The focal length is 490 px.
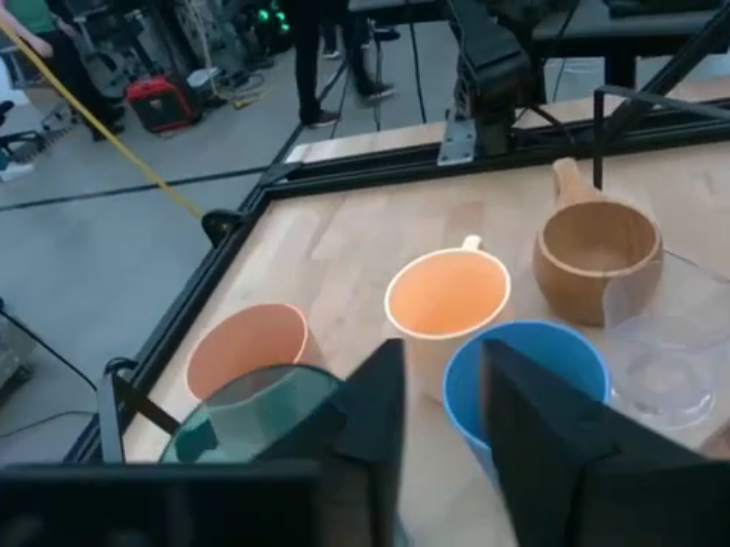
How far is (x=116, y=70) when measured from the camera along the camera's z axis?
13.461 feet

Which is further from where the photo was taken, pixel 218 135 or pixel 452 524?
pixel 218 135

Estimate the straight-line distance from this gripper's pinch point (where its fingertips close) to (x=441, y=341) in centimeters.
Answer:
19.5

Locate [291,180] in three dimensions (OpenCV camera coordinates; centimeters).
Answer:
(-11.8, -15.2, 81.2)

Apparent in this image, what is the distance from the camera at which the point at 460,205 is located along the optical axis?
2.075 ft

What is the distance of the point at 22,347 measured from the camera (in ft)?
7.293

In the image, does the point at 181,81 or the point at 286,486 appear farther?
the point at 181,81

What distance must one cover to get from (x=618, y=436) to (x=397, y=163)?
2.319 feet

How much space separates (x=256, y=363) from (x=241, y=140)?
11.359ft

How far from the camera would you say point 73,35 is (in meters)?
3.881

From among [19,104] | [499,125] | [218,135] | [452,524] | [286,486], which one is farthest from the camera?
[19,104]

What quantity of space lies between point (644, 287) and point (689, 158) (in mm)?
322

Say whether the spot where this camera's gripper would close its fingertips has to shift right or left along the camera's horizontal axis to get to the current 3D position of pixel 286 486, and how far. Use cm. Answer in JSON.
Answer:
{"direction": "left", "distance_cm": 2.3}

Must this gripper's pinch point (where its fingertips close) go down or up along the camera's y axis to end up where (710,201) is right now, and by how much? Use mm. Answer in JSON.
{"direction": "up", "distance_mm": 97}

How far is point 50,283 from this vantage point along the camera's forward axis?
2719mm

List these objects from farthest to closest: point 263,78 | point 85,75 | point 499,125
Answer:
point 263,78, point 85,75, point 499,125

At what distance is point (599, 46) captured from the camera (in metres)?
0.774

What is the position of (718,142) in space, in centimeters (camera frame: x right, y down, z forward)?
(42.9, -16.0, 56.6)

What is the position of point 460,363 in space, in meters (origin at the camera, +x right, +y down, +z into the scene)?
(0.052, 0.049, 0.265)

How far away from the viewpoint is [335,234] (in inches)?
26.43

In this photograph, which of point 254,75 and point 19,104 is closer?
point 254,75

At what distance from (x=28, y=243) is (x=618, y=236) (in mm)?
3660

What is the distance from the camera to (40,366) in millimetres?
2151

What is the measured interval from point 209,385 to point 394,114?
287.6cm

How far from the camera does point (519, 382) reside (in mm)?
80

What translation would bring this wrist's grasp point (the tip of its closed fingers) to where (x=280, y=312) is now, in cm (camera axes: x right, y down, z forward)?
(-7.0, 0.4, 20.4)

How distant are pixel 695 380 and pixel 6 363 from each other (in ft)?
8.122
